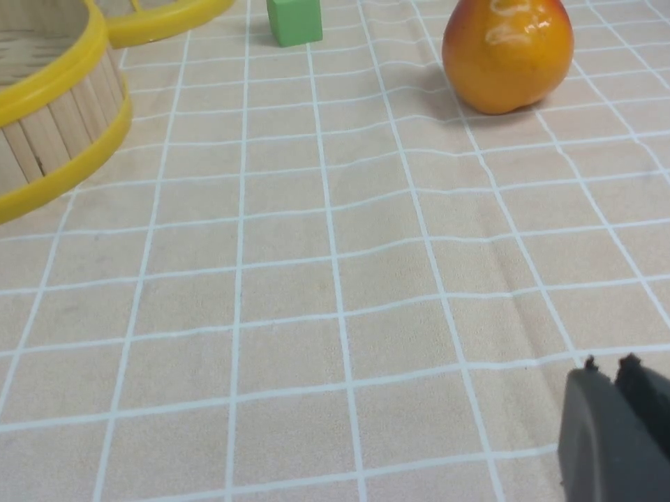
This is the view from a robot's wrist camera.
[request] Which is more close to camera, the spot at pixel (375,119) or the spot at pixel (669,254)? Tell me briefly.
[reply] Looks like the spot at pixel (669,254).
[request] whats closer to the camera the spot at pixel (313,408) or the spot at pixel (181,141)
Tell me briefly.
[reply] It's the spot at pixel (313,408).
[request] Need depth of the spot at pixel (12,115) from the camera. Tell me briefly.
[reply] The spot at pixel (12,115) sits about 0.339 metres away.
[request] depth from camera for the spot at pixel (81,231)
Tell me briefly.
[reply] Close to 0.353 metres.
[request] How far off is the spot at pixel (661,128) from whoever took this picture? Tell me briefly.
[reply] Looks like 0.383 metres.
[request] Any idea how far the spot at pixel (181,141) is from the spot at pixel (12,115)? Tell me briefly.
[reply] Somewhere around 0.100 metres.
